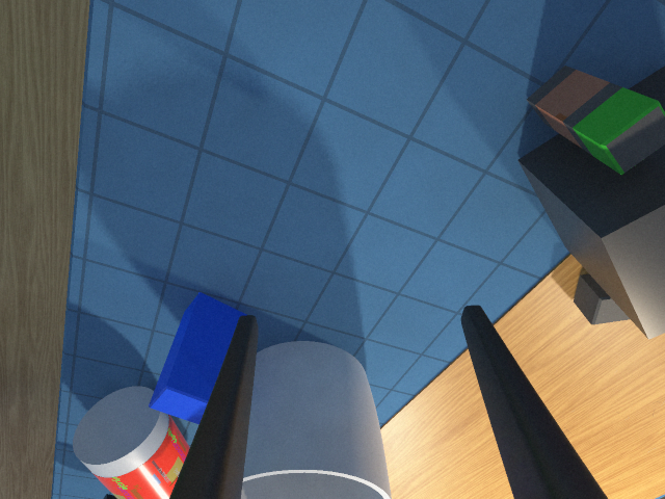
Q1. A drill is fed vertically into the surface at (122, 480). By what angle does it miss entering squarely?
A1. Approximately 8°.

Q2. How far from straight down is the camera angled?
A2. Approximately 36°.

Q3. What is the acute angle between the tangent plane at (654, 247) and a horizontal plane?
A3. Approximately 0°.

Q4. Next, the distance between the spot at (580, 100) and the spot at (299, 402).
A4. Approximately 6.9 in.

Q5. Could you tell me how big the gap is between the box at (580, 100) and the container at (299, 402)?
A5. Approximately 6.1 in.

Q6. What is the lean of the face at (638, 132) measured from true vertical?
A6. Approximately 90°.

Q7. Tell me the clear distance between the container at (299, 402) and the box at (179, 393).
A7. Approximately 0.7 in.

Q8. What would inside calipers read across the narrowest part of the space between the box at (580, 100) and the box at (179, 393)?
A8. Approximately 6.7 in.

